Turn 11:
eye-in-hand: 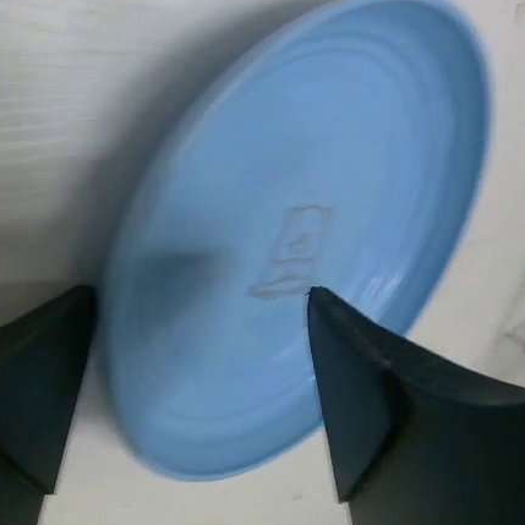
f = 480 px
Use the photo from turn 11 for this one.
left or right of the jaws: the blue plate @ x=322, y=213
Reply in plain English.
Right.
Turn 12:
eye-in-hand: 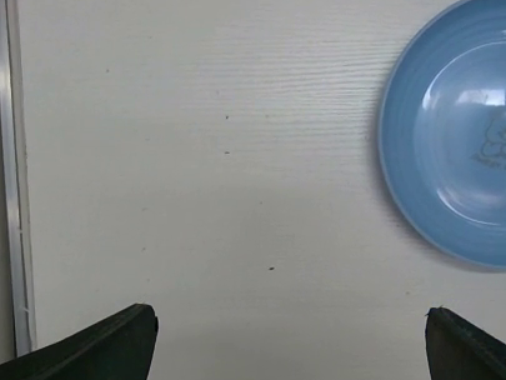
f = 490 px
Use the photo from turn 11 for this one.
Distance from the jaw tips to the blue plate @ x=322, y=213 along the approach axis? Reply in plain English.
The blue plate @ x=322, y=213 is 5.8 cm ahead.
